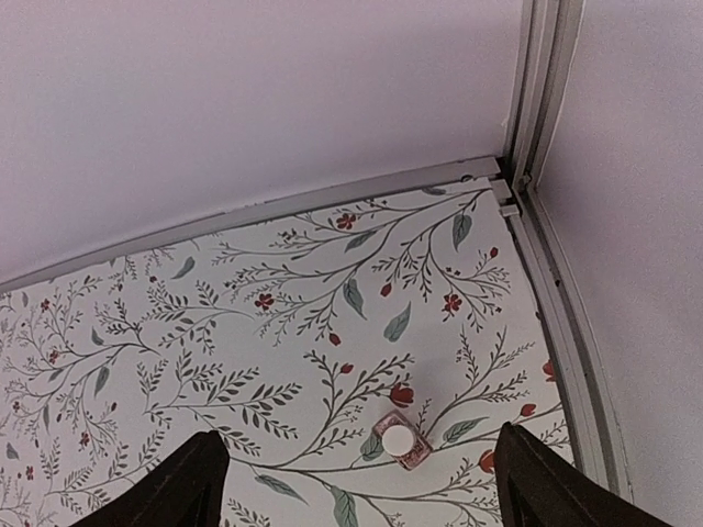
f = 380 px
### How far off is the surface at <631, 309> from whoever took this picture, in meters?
0.198 meters.

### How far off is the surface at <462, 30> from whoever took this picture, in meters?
0.214 meters.

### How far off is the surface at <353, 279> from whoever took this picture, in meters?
0.282 meters.

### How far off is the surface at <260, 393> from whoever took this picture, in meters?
0.253 meters.

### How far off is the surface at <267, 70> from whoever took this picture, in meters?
0.229 meters.

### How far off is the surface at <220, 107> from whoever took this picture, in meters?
0.248 meters.

